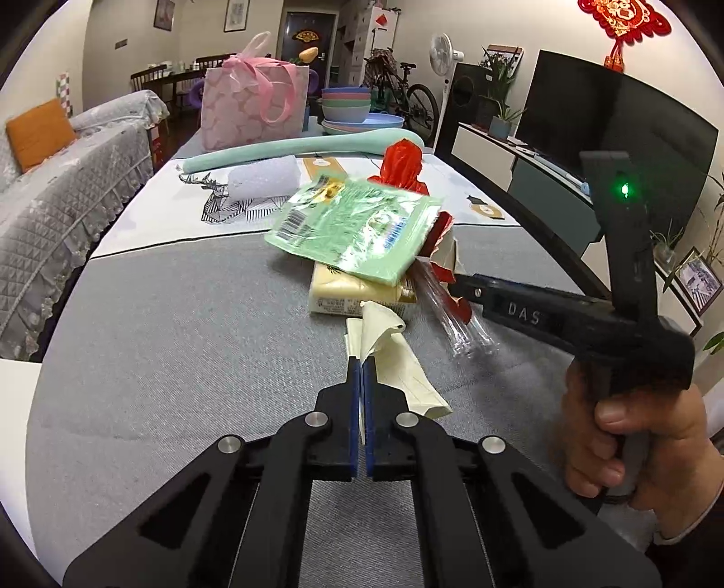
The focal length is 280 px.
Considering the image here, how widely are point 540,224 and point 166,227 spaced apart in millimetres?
1448

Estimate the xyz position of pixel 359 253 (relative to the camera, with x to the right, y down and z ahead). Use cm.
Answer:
(-0.3, -2.9, 19.1)

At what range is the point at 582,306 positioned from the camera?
97 mm

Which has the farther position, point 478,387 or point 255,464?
point 478,387

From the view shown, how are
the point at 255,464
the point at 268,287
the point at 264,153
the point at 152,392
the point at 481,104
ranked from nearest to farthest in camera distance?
the point at 255,464 → the point at 152,392 → the point at 268,287 → the point at 264,153 → the point at 481,104

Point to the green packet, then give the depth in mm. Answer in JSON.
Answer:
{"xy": [358, 226], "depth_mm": 204}

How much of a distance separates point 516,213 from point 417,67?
1885mm

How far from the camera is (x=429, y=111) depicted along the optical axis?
2096 millimetres

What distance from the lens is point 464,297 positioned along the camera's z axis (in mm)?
186

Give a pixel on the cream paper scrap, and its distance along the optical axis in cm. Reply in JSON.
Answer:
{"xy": [398, 362], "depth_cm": 15.3}

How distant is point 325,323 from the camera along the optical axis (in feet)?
0.645

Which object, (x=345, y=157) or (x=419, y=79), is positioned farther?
(x=419, y=79)

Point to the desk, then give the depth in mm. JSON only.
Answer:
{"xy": [181, 326], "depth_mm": 173}

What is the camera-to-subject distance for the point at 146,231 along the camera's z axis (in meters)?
0.246

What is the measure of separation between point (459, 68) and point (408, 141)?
203.8 cm

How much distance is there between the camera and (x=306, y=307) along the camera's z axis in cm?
20.4

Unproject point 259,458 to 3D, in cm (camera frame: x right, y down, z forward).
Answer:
(-2.9, 4.7, 6.5)

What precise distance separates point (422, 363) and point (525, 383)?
0.086 m

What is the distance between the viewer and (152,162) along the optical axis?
46.88 inches

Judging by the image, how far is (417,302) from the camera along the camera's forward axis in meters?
0.224
